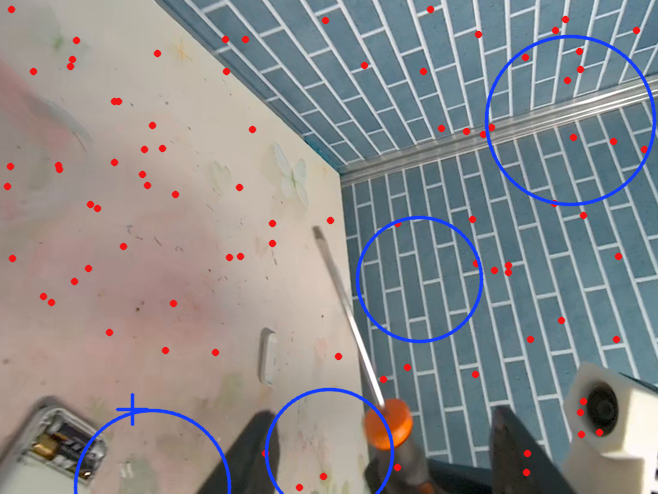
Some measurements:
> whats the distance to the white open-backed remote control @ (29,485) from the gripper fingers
25.6 cm
